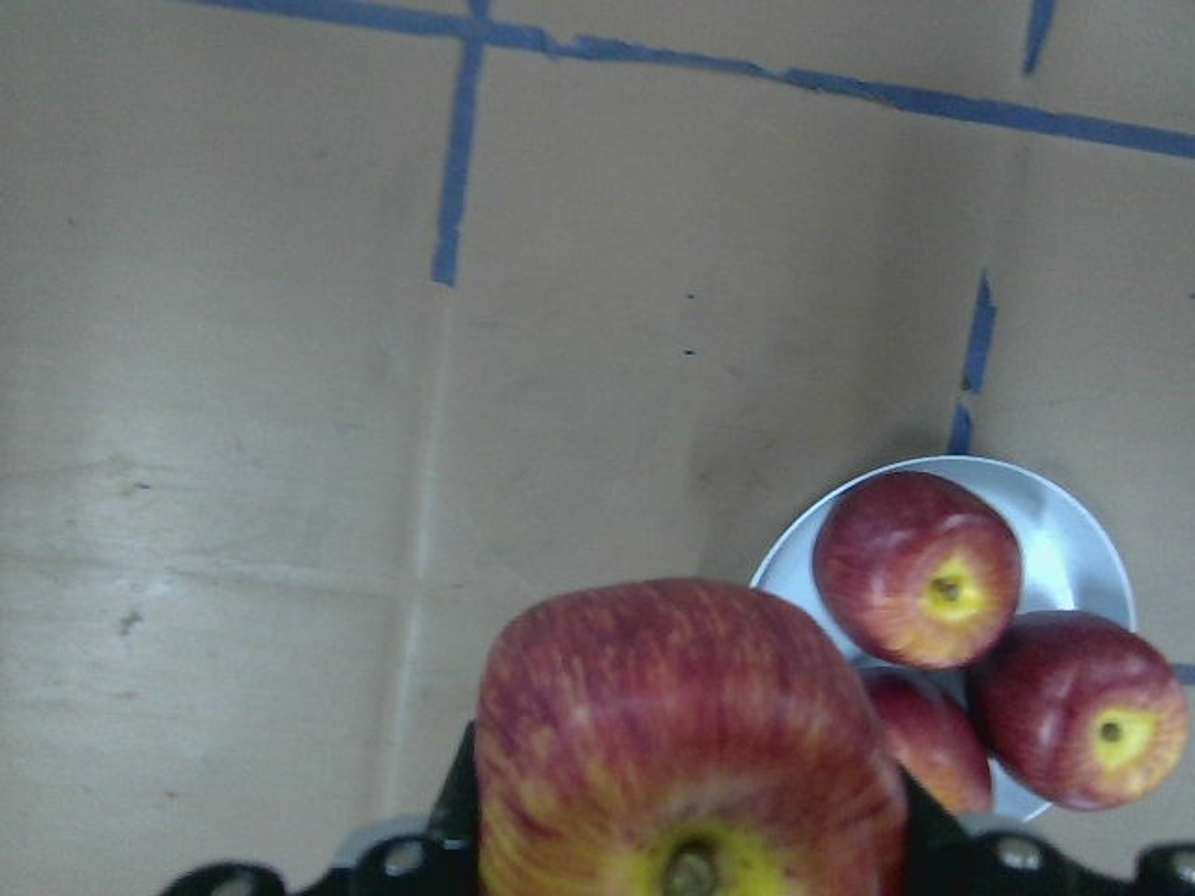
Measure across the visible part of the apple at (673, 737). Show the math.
True size ≈ 6.1 cm
Opposite edges: (477, 737), (882, 737)
Size in pixels = 882 - 477 = 405 px
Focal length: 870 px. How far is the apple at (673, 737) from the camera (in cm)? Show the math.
Distance = focal length · true size / size in pixels = 870 · 6.1 / 405 = 13.1 cm
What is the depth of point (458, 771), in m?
0.13
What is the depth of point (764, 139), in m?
0.37
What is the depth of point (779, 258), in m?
0.37
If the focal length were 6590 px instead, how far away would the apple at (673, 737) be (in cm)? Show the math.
Distance = focal length · true size / size in pixels = 6590 · 6.1 / 405 = 99.3 cm
